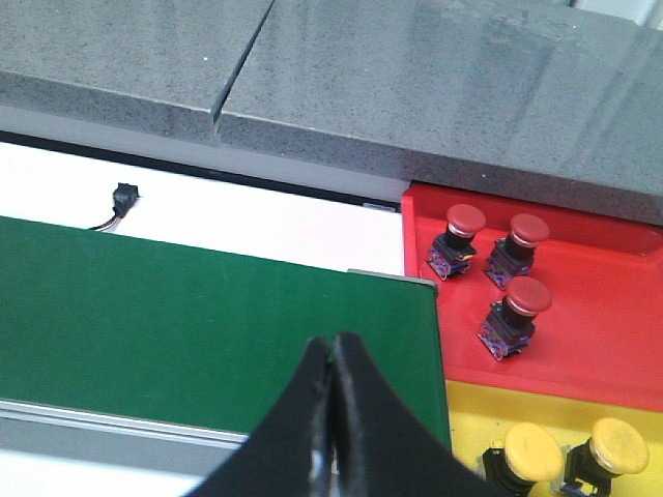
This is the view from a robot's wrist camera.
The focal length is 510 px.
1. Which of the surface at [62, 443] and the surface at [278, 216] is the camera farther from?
The surface at [278, 216]
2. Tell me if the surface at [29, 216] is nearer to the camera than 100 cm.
Yes
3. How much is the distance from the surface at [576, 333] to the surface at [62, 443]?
45.2 cm
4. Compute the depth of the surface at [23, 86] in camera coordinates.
52.2 cm
